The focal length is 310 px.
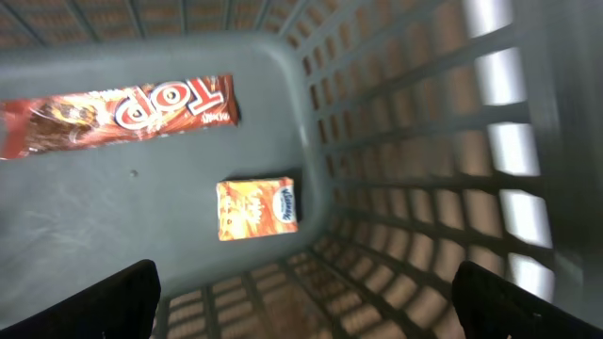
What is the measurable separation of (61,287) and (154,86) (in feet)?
0.61

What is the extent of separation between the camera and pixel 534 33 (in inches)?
5.29

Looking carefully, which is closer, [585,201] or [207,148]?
[585,201]

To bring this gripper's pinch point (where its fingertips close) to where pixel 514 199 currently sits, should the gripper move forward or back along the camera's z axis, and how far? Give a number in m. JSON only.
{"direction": "forward", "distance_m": 0.060}

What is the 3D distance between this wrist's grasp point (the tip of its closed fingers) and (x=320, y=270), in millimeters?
182

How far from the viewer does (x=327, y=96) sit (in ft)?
0.94

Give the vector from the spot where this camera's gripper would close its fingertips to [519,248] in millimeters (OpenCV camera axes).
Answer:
(111, 6, 60)

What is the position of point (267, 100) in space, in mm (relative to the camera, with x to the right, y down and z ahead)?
(-37, -71, 314)

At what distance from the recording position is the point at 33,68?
0.25 meters

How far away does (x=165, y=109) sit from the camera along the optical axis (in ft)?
0.86

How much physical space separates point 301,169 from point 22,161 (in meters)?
0.24

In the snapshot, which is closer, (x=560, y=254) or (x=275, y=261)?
(x=560, y=254)

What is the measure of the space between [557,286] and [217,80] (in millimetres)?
281

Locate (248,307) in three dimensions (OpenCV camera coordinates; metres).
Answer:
(-0.043, 0.107, 0.238)

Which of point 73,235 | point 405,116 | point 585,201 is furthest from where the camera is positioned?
point 73,235

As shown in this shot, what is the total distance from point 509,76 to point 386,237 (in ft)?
0.47

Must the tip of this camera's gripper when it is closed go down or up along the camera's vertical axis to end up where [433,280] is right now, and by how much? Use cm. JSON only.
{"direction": "down", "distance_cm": 3.8}

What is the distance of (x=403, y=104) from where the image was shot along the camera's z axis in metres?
0.21

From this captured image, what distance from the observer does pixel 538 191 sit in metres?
0.14

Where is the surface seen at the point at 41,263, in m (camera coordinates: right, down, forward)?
(-0.216, 0.077, 0.250)

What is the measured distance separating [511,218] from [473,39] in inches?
3.77

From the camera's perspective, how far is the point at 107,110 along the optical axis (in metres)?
0.25

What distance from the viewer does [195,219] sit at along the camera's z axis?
288 millimetres

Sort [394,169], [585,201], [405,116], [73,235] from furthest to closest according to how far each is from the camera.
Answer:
[73,235] → [394,169] → [405,116] → [585,201]

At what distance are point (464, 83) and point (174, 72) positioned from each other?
0.24 m

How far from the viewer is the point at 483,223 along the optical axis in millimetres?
172
